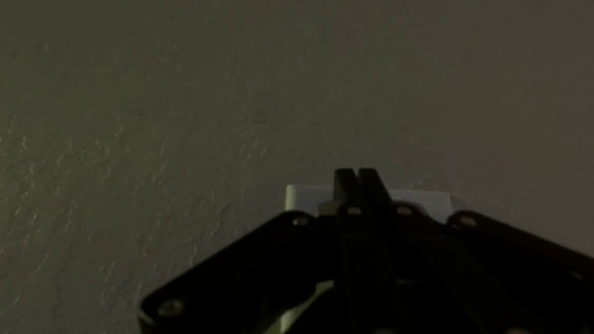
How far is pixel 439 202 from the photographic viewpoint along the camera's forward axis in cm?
19.2

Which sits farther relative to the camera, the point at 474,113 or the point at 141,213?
the point at 474,113

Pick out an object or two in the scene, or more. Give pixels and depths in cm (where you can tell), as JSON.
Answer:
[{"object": "switch", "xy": [427, 200]}, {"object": "wall", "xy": [109, 104], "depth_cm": 20.8}]

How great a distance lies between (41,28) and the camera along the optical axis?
9.37 inches

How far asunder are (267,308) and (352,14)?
0.726 ft

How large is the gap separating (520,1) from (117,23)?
0.951 ft

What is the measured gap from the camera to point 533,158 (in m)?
0.210

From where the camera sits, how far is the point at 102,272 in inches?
6.30

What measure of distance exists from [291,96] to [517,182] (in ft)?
0.421

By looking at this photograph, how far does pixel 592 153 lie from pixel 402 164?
4.27 inches

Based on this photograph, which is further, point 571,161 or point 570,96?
point 570,96

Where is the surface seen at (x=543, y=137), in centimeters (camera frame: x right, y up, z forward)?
(13.9, 1.7, 21.9)

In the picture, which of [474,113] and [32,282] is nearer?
[32,282]

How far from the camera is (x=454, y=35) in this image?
0.263 m

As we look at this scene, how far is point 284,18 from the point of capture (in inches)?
10.24

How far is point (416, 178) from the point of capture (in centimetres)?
19.8

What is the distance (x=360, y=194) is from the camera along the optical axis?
14.2 centimetres

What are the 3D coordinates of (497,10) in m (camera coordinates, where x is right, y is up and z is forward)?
(0.147, 0.115, 0.284)
